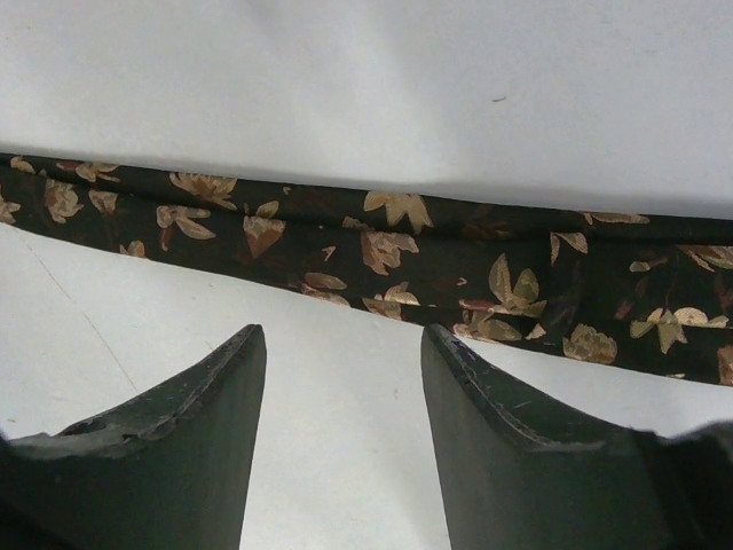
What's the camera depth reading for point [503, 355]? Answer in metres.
Estimated at 0.235 meters.
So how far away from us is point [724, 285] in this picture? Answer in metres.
0.188 meters or so.
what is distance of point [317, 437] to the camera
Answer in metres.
About 0.275 meters from the camera.
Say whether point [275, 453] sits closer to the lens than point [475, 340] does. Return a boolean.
false
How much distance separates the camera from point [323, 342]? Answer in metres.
It's about 0.256 meters away.
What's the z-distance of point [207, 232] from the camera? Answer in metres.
Its depth is about 0.236 meters.
